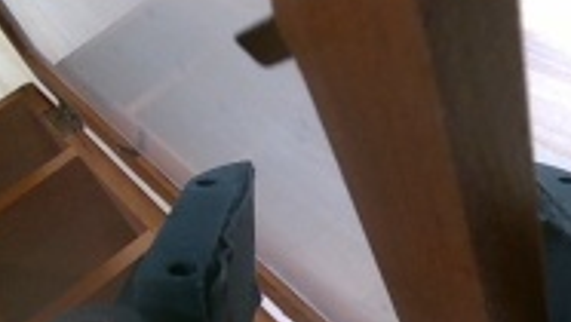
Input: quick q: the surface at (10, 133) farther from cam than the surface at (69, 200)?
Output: Yes.
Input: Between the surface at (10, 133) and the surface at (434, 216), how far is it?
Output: ~25.8 centimetres
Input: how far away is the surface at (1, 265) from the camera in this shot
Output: That's 24.2 centimetres.
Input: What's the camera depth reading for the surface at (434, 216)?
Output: Close to 6.3 centimetres.
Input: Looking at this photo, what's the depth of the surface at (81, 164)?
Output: Maybe 24.4 centimetres.
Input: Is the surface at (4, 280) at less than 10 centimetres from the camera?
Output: No.
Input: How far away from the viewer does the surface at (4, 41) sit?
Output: The camera is 45.7 centimetres from the surface at (4, 41).
